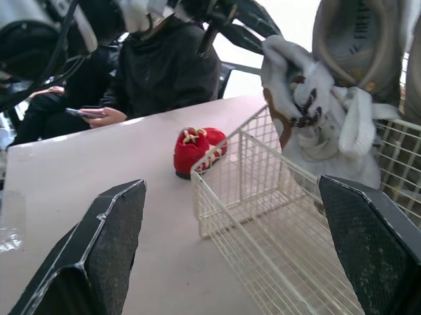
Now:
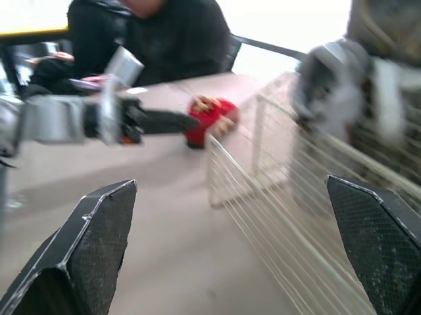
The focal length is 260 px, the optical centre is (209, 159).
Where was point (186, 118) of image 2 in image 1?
moved
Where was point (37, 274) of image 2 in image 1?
on the gripper
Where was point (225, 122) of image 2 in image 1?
[213, 152]
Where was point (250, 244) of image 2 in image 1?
[237, 275]
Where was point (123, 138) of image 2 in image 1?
moved
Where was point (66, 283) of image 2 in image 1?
on the gripper
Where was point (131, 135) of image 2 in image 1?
moved
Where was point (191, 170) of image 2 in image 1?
[181, 200]
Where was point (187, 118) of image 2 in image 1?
moved
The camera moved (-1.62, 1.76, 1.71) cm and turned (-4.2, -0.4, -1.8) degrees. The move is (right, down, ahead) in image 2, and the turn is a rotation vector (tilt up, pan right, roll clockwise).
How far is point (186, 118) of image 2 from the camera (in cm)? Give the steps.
Match in image 1: it moved, so can't triangulate
Estimated depth ≈ 37.3 cm
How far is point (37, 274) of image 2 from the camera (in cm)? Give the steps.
Match in image 1: it moves with the camera, so can't triangulate
Estimated depth ≈ 5.4 cm
